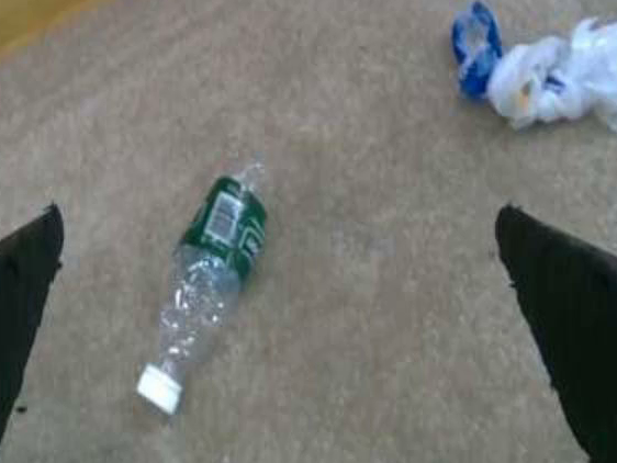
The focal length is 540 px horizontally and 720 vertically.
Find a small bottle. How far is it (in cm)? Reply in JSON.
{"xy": [217, 250], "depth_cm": 39.7}
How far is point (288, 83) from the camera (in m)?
0.539
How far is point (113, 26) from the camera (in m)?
0.653
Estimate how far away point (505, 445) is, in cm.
33.4
